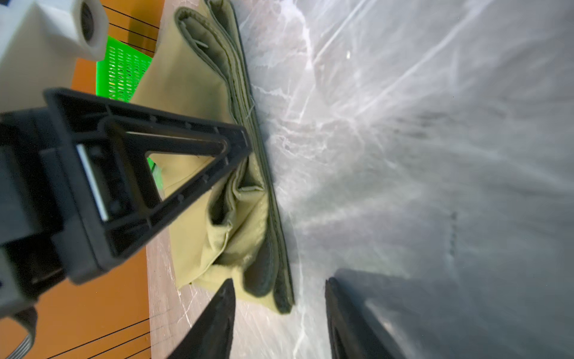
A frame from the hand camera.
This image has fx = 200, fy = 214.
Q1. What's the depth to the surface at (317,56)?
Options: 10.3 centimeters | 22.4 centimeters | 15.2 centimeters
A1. 10.3 centimeters

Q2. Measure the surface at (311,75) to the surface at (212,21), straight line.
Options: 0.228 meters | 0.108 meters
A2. 0.108 meters

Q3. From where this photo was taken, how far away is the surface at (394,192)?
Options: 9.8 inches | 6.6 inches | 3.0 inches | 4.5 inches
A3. 3.0 inches

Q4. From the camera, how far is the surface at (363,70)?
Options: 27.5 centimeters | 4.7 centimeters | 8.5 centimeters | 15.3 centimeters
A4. 8.5 centimeters

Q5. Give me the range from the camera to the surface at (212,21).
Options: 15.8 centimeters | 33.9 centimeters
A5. 15.8 centimeters

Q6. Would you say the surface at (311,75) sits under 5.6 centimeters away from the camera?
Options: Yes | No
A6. No

